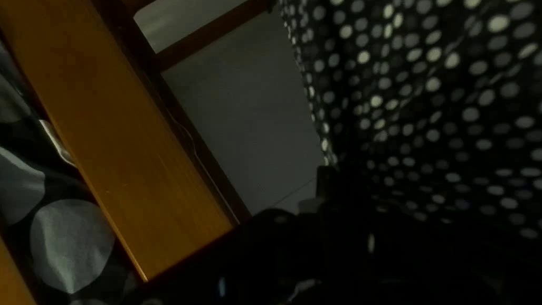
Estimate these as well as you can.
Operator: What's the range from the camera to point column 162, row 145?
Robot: 34.7 centimetres, roughly.
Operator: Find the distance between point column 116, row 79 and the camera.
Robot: 35.4 centimetres, roughly.
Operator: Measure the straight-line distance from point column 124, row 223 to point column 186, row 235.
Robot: Around 5.4 centimetres.
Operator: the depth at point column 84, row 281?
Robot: Looks like 33.1 centimetres.
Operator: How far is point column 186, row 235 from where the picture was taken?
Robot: Roughly 33.3 centimetres.
